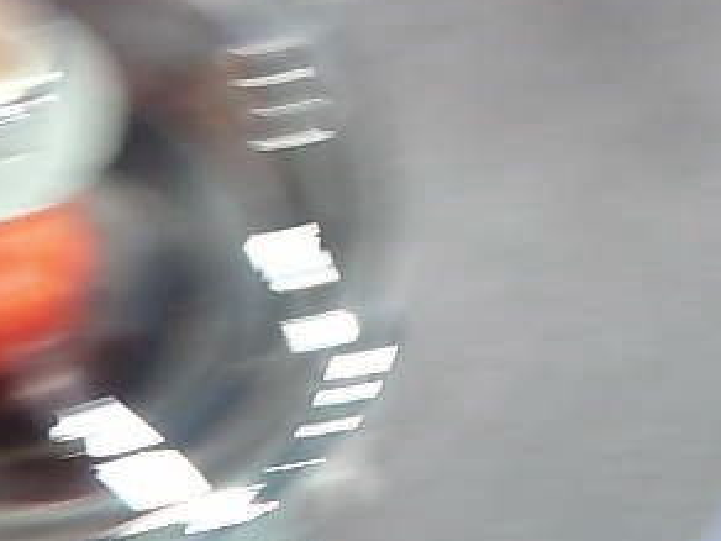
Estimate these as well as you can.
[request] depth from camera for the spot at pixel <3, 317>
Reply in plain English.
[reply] Roughly 37.1 centimeters from the viewpoint.
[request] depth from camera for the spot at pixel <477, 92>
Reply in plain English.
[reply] Roughly 54.8 centimeters from the viewpoint.
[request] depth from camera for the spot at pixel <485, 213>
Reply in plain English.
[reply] Roughly 52.0 centimeters from the viewpoint.
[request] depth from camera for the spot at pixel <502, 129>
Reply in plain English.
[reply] Roughly 54.1 centimeters from the viewpoint.
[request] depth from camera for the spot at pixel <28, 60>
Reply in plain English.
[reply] Roughly 29.6 centimeters from the viewpoint.
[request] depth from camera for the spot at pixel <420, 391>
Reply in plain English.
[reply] Roughly 47.9 centimeters from the viewpoint.
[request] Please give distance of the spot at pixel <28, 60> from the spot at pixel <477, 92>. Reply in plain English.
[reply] About 29.1 centimeters, straight-line.
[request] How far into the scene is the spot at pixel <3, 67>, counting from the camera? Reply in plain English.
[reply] I'd say 28.9 centimeters.
